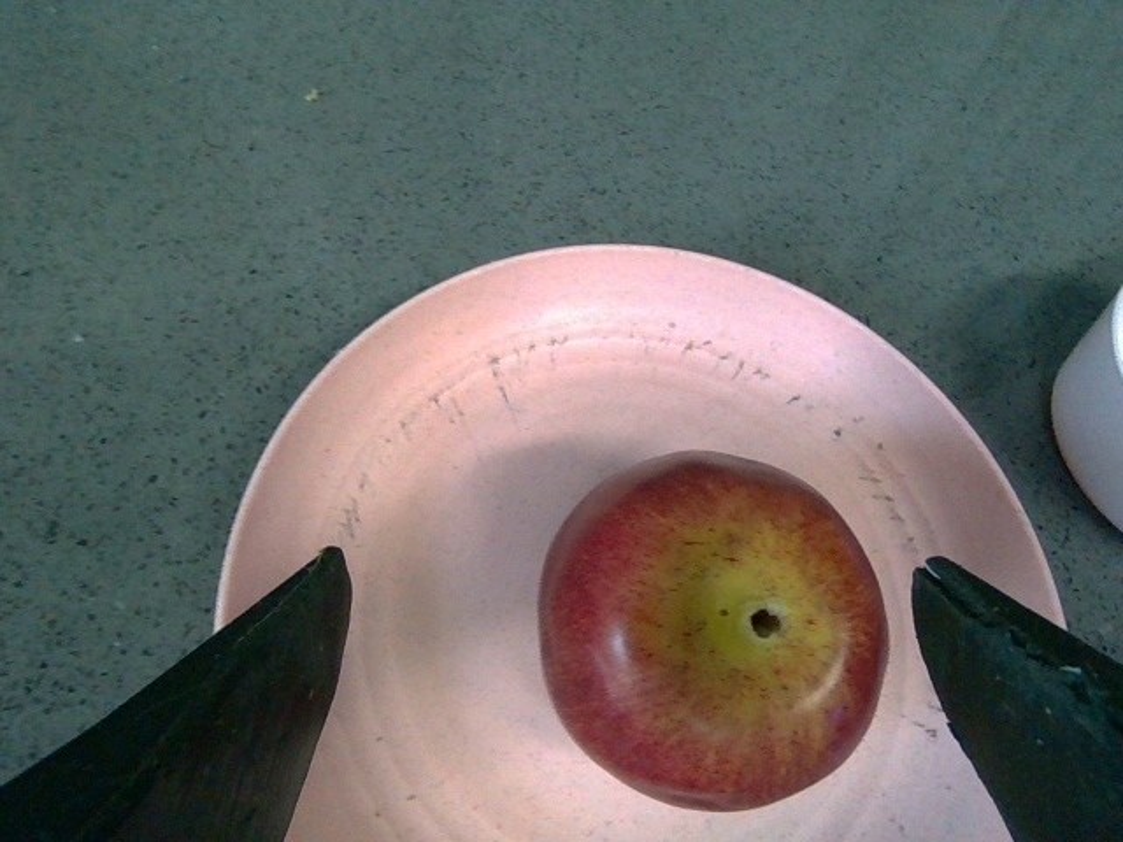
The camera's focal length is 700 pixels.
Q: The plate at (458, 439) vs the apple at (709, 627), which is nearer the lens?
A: I'd say the apple.
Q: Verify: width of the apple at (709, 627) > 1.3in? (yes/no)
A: yes
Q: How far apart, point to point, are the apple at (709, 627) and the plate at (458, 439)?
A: Straight line: 114mm.
